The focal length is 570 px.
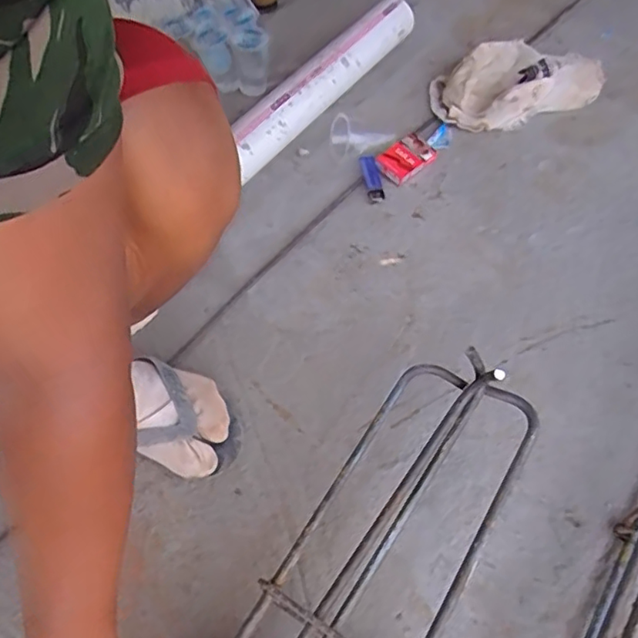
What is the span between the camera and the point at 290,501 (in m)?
0.617

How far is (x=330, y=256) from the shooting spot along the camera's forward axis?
817mm

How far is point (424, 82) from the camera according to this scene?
1.086m

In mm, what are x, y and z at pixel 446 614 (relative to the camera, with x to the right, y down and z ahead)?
(101, 234, 450)

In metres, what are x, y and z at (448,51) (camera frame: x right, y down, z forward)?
(0.279, -0.575, 1.220)

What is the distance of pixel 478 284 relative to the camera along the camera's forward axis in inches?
29.27

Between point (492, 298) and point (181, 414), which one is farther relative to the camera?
point (492, 298)

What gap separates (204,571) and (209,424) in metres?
0.152

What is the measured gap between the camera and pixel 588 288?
0.739 meters

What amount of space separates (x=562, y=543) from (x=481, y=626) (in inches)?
4.56

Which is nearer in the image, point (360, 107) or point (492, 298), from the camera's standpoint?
point (492, 298)

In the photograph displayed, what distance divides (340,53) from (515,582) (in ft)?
2.868

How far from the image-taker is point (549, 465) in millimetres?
612

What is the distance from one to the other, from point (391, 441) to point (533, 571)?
187 millimetres

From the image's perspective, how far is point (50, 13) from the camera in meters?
0.188

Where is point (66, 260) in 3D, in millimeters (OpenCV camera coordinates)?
(-113, -26, 254)

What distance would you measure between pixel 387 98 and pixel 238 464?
74.2 centimetres

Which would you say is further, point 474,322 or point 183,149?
point 474,322

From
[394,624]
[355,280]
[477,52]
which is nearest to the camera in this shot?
[394,624]

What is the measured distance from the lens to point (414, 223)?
0.856 metres

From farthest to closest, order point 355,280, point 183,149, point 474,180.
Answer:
point 474,180 > point 355,280 > point 183,149

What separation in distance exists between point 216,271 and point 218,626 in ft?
1.488

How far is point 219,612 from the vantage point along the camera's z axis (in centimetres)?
56.0
